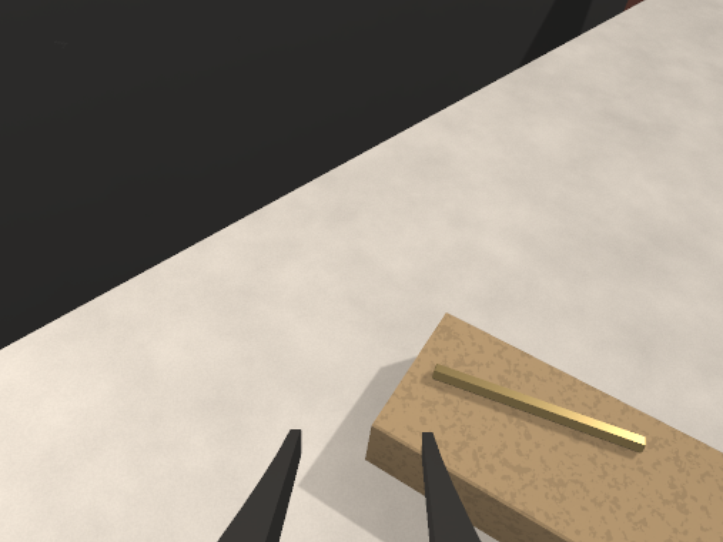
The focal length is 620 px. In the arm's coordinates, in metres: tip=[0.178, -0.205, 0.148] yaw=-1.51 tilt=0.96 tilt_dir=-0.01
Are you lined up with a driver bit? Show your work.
Driver bit: at (541, 408)
Spot straight below the gripper: (344, 538)
Error right in the picture ≈ 0.063 m
Error up in the picture ≈ 0.035 m
Picture right, in the arm's axes = (cos(yaw), sin(yaw)) = (cos(-1.51), sin(-1.51)) = (0.061, -0.998)
Picture up, in the arm's axes = (-sin(yaw), cos(yaw)) = (0.998, 0.061)
Move = error right × picture right + error up × picture up = 0.063 × (0.061, -0.998) + 0.035 × (0.998, 0.061) = (0.039, -0.061) m
Target = tip + move = (0.178, -0.205) + (0.039, -0.061) = (0.217, -0.266) m
Length of the move = √(0.039² + (-0.061)²) = 0.072 m
Lined up (within 0.02 m)? 0.072 ≥ 0.02, so no
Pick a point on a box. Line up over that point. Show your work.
Box: at (586, 482)
Spot straight below the gripper: (344, 538)
Error right in the picture ≈ 0.077 m
Error up in the picture ≈ 0.013 m
Picture right, in the arm's axes = (cos(yaw), sin(yaw)) = (cos(-1.51), sin(-1.51)) = (0.061, -0.998)
Picture up, in the arm's axes = (-sin(yaw), cos(yaw)) = (0.998, 0.061)
Move = error right × picture right + error up × picture up = 0.077 × (0.061, -0.998) + 0.013 × (0.998, 0.061) = (0.018, -0.076) m
Target = tip + move = (0.178, -0.205) + (0.018, -0.076) = (0.196, -0.281) m
Length of the move = √(0.018² + (-0.076)²) = 0.078 m
Lined up before moving (within 0.02 m)? 0.078 ≥ 0.02, so no
